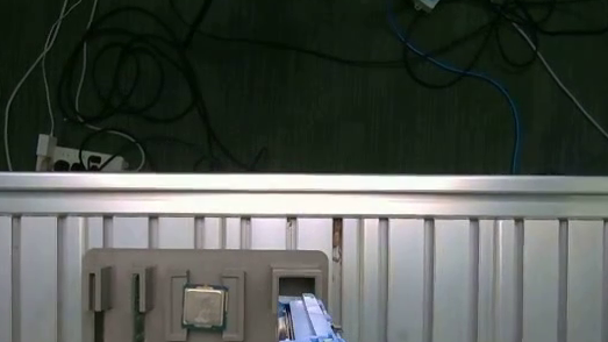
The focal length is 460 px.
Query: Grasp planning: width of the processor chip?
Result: I'd estimate 36 millimeters.
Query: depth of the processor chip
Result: 379 millimeters, roughly.
